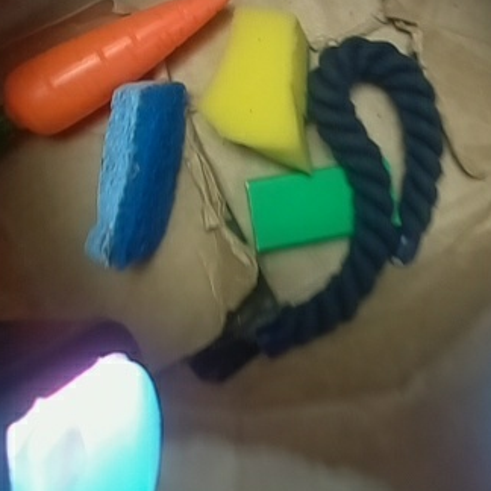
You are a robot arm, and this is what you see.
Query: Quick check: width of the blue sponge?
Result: 3.0 cm
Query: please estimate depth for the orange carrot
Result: 18.4 cm
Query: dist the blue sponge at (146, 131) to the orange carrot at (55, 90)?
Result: 3.7 cm
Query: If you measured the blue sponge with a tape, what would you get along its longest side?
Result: 7.1 cm
